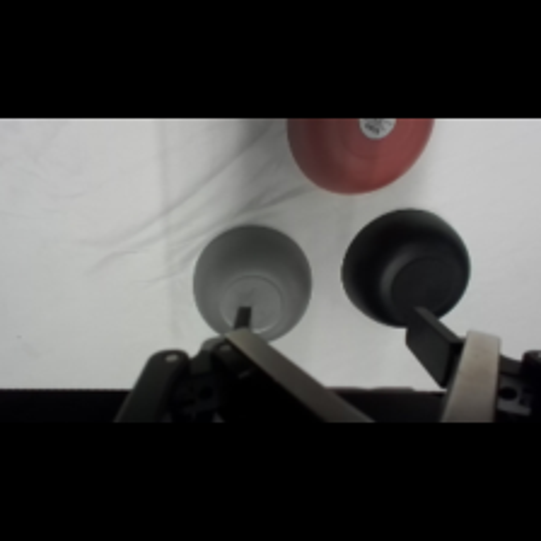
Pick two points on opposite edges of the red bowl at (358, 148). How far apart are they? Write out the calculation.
Physical span ≈ 15.4 cm
Edge pixels: (293, 156), (419, 156)
Apparent span = 419 - 293 = 126 px
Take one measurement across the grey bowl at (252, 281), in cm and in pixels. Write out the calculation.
Physical span ≈ 16.4 cm
Edge pixels: (194, 272), (311, 289)
Apparent span = sqrt((311 - 194)^2 + (289 - 272)^2) = 118 px
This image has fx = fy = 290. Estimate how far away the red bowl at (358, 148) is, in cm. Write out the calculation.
Depth = focal length * physical span / apparent span = 290 * 15.4 / 126 = 35.4 cm
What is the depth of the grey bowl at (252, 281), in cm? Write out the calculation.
Depth = focal length * physical span / apparent span = 290 * 16.4 / 118 = 40.3 cm
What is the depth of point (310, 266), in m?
0.436
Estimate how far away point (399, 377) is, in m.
0.516
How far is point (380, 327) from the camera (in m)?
0.479
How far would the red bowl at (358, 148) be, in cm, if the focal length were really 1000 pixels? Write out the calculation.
Depth = focal length * physical span / apparent span = 1000 * 15.4 / 126 = 122.2 cm
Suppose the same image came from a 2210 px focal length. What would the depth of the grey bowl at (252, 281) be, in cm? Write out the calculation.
Depth = focal length * physical span / apparent span = 2210 * 16.4 / 118 = 307.2 cm
